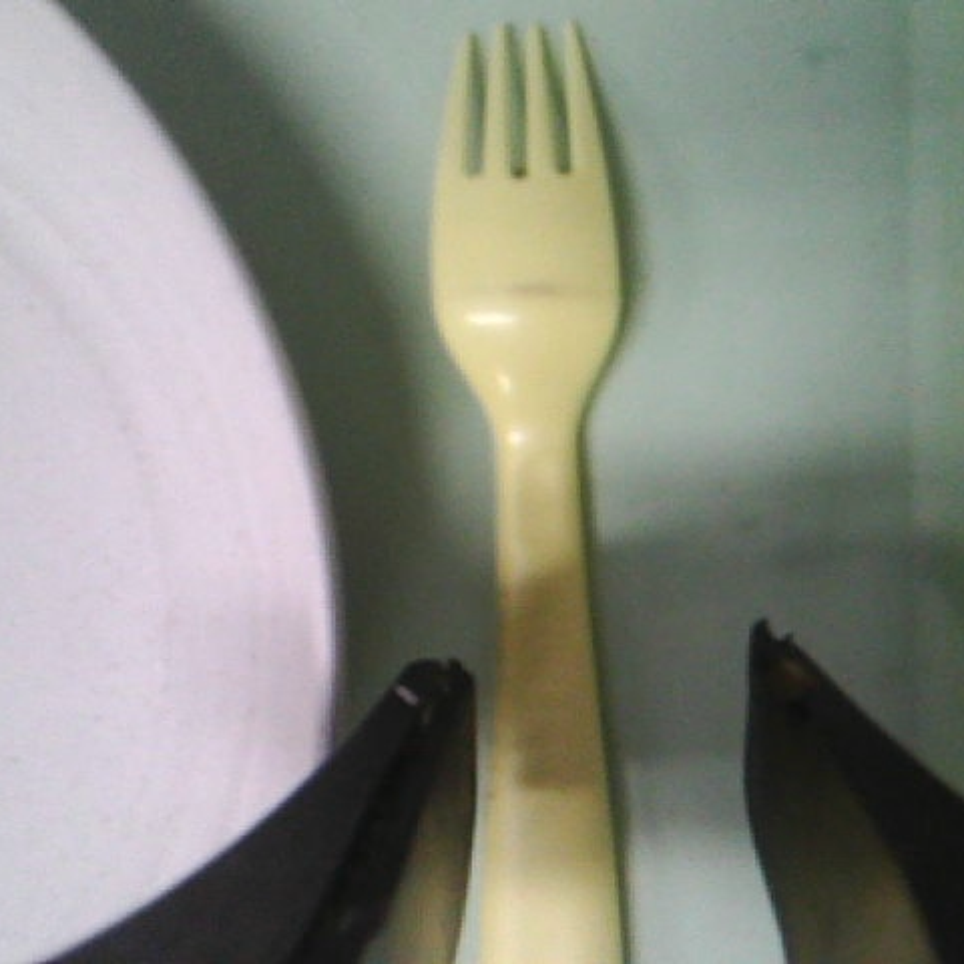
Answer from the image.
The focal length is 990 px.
Question: If the gripper moves to the left, does it get farther from the plate at (x=143, y=591)? True or false?
Answer: false

Question: Judging by the image, which way, down or up, should the fork at (x=523, y=219) go to reach the plate at (x=143, y=591)?
Answer: down

Question: Should the robot move its gripper left or right to get away from the fork at (x=523, y=219)?
Answer: right

